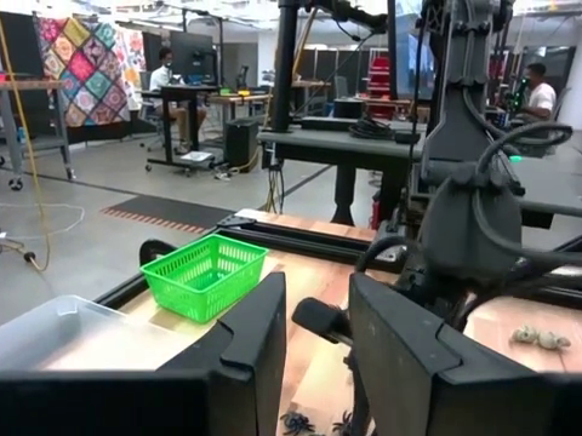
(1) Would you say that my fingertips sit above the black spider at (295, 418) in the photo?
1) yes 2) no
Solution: 1
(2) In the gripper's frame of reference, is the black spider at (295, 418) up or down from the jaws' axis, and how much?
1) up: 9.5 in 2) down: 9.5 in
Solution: 2
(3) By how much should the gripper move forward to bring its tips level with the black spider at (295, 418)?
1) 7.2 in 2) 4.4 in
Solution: 1
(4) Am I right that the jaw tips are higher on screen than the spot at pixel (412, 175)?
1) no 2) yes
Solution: 1
